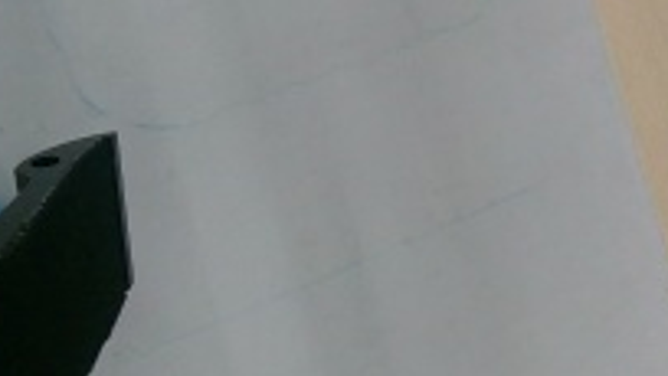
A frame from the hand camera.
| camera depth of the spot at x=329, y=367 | 27.9 cm |
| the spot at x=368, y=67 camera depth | 27.0 cm |
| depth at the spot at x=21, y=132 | 24.5 cm |
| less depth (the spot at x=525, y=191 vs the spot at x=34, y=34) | the spot at x=34, y=34 |
